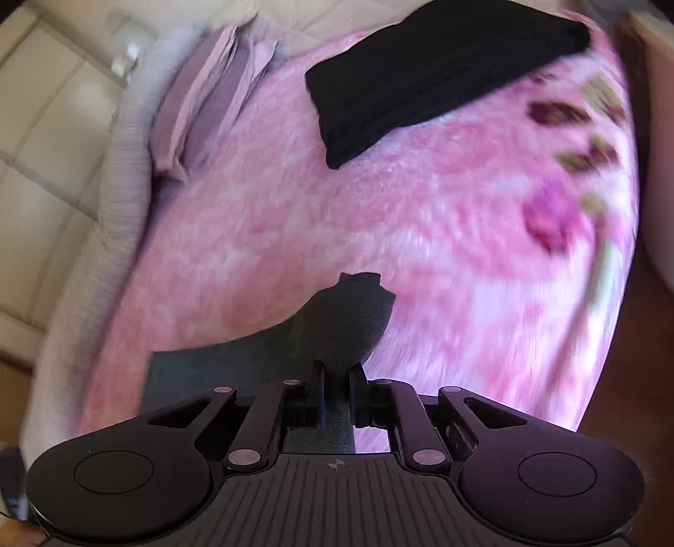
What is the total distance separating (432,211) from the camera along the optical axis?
0.777 ft

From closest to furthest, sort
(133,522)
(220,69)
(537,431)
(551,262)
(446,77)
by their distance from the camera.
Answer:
(133,522)
(537,431)
(551,262)
(446,77)
(220,69)

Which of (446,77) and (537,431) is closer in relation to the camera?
(537,431)

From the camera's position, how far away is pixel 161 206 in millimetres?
716

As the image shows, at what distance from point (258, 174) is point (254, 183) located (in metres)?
0.016

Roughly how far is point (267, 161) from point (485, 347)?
40.8cm

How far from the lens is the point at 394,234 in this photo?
0.251 metres

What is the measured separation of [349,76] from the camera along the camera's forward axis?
12.15 inches

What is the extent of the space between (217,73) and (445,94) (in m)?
0.594

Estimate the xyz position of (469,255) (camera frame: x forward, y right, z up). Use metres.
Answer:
(0.204, 0.101, 0.027)

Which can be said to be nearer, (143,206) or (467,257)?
(467,257)

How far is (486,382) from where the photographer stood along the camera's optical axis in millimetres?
167

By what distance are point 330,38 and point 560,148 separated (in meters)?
0.596

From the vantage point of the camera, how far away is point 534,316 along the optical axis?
164mm

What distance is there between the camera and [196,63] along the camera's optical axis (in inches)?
21.83

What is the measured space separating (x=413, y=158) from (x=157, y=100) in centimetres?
69.8

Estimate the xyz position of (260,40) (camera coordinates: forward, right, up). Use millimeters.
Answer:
(580, -164, 632)

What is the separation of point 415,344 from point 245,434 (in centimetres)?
16.0

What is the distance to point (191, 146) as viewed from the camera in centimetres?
62.7

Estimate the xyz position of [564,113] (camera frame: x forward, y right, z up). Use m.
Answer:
(0.186, 0.214, 0.163)

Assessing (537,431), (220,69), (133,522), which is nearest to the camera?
(133,522)

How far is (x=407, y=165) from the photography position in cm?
27.2

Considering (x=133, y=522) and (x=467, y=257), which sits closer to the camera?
(x=133, y=522)
